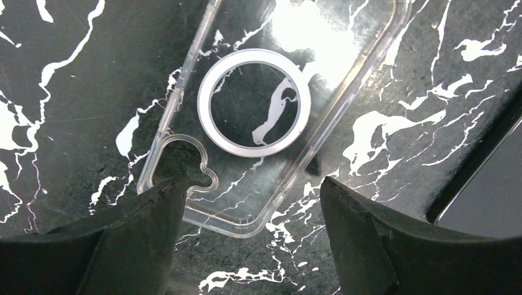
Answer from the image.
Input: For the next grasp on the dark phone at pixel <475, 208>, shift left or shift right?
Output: My answer: right.
